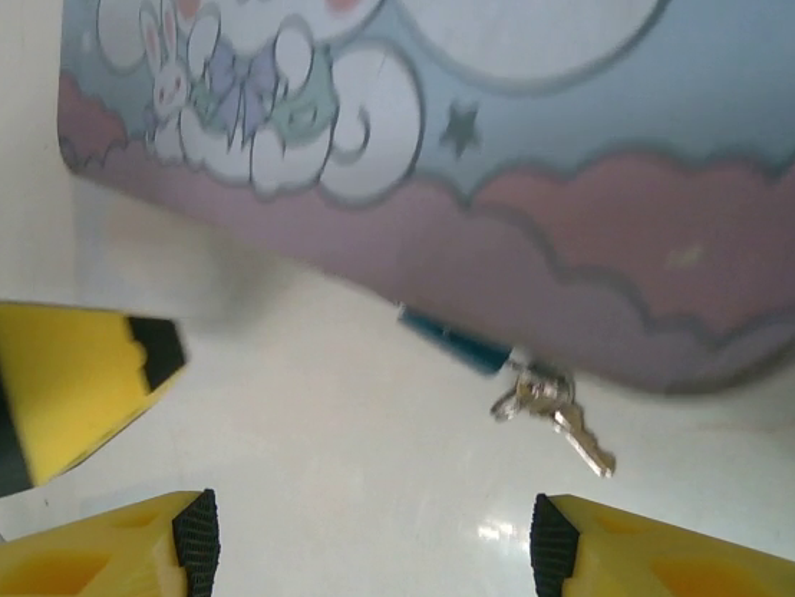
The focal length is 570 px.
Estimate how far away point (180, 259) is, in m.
0.259
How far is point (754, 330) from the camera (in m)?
0.108
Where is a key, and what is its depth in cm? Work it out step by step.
Position in the image: (568, 415)
Edge pixels: (559, 407), (614, 469)
Apparent size = √((614 − 559)² + (469 − 407)²) = 83 px
Physical size ≈ 1.8 cm
Distance from the camera = focal length × physical size ÷ apparent size = 570 × 1.8 ÷ 83 = 12.4 cm
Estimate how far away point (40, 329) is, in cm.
16.5
